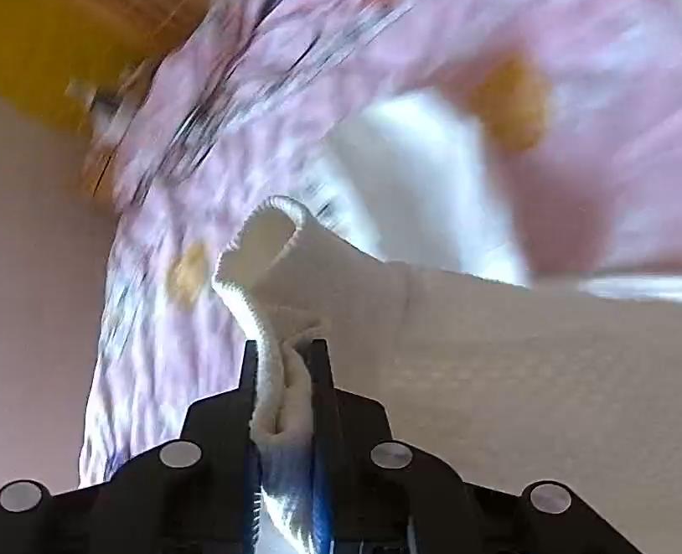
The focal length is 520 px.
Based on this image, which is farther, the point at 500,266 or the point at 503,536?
the point at 500,266

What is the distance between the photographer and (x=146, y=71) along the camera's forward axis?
137.7 cm

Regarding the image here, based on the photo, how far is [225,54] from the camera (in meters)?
0.939

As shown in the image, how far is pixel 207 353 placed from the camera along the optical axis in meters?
0.693

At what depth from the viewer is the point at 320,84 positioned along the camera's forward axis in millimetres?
741

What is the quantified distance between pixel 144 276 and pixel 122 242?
18.7 cm

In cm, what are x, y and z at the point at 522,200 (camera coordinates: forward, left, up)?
(44.1, -16.3, 6.5)

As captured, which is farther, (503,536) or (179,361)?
(179,361)

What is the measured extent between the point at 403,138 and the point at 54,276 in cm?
152.7

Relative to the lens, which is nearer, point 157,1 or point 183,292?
point 183,292

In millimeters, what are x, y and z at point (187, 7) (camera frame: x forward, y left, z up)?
(1257, 418, 749)

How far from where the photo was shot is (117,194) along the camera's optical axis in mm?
1098

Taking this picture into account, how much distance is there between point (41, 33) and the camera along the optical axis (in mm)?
1329

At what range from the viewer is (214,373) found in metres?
0.666

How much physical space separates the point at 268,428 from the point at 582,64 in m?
0.476

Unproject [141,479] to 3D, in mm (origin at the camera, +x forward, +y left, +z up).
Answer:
(72, 30, -32)

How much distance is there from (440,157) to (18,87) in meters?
1.727

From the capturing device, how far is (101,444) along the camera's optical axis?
820 mm

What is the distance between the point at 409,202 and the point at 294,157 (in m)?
0.272

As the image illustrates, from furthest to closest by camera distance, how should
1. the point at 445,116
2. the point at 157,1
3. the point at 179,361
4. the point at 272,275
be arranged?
the point at 157,1 > the point at 179,361 > the point at 445,116 > the point at 272,275

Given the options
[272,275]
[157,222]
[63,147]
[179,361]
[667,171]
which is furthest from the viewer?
[63,147]

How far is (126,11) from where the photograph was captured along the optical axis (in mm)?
1262

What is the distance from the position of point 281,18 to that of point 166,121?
0.324 m
